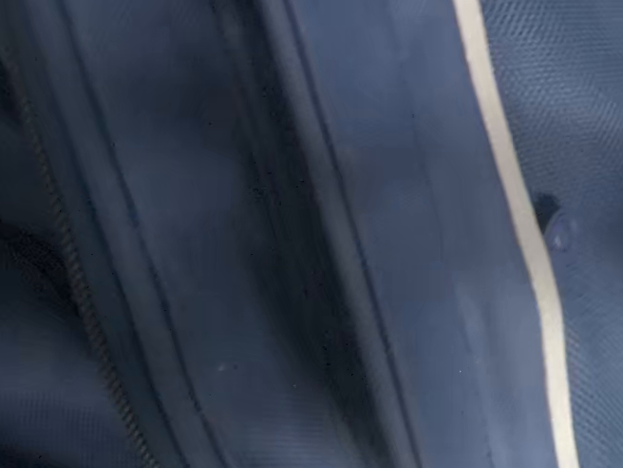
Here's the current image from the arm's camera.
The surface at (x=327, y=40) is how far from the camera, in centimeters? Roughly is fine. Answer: 13
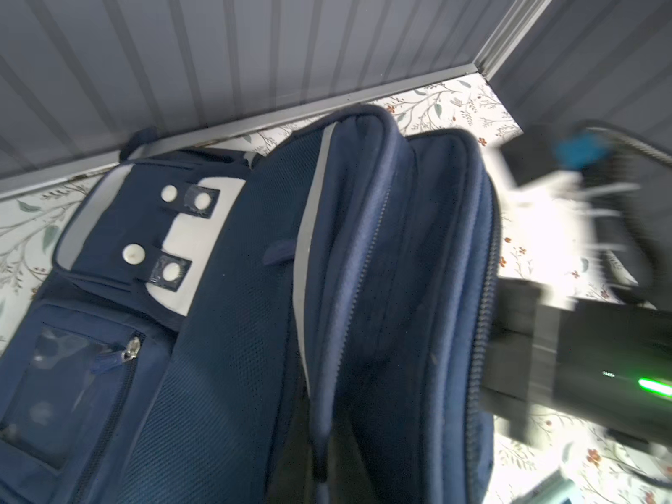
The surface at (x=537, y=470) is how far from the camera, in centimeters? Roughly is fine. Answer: 36
